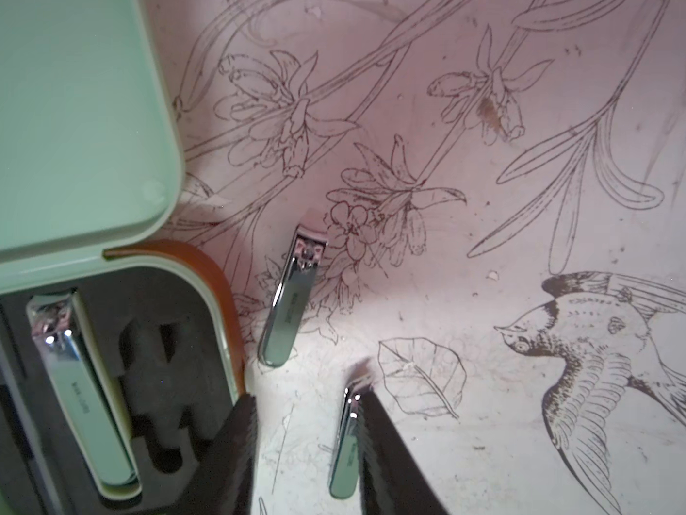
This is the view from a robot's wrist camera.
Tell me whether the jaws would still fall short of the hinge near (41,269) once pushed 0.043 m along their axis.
no
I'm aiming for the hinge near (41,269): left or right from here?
left
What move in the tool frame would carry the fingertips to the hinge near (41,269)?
left by 0.091 m; up by 0.026 m; forward by 0.030 m
